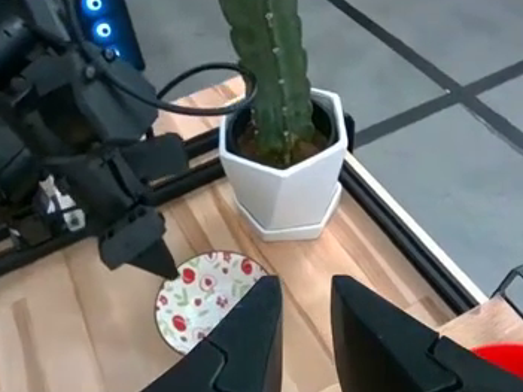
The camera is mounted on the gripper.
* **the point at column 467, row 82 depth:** 2.107 meters.
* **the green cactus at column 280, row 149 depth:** 0.502 meters.
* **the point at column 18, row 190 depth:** 0.502 meters.
